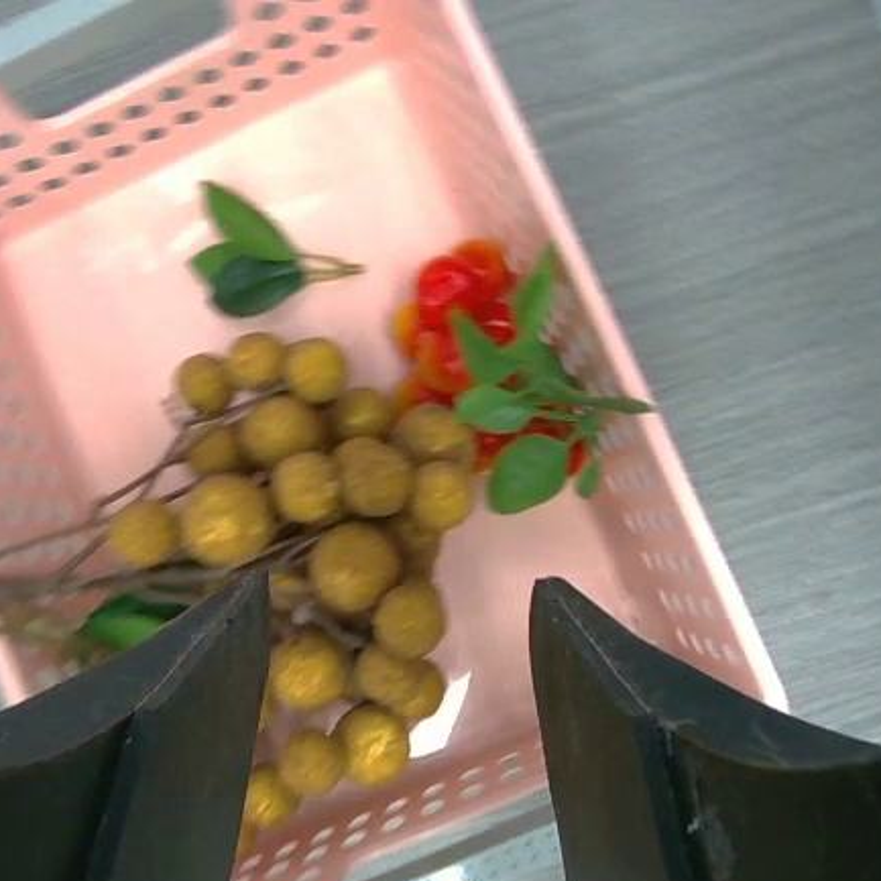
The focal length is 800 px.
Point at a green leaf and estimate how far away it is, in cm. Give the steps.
Location: (530, 473)
Edge pixels: (491, 475), (566, 475)
Size in the image = 566 - 491 = 75 px
Actual size: about 2.4 cm
Depth = focal length * actual size / size in the image = 800 * 2.4 / 75 = 25.6 cm
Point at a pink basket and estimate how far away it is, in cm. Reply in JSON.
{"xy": [9, 245], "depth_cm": 32.7}
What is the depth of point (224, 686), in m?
0.115
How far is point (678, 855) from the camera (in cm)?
6.9
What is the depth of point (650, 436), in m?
0.225
